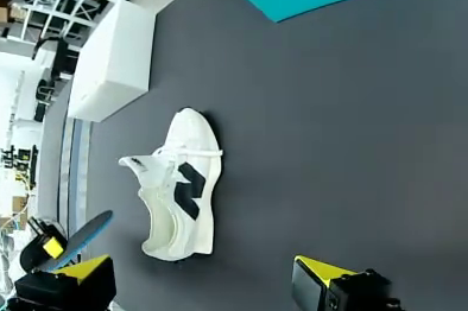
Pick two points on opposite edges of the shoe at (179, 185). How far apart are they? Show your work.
True span ≈ 14.7 cm
Edge pixels: (139, 196), (218, 175)
Apparent span = √((218 - 139)² + (196 - 175)²) = 82 px
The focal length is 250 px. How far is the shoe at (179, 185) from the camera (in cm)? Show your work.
Distance = focal length × true span / apparent span = 250 × 14.7 / 82 = 44.8 cm
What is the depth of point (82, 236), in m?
0.349
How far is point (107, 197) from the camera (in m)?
0.819
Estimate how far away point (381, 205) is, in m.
0.261
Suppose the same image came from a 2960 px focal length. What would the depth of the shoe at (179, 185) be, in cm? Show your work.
Distance = focal length × true span / apparent span = 2960 × 14.7 / 82 = 530.6 cm
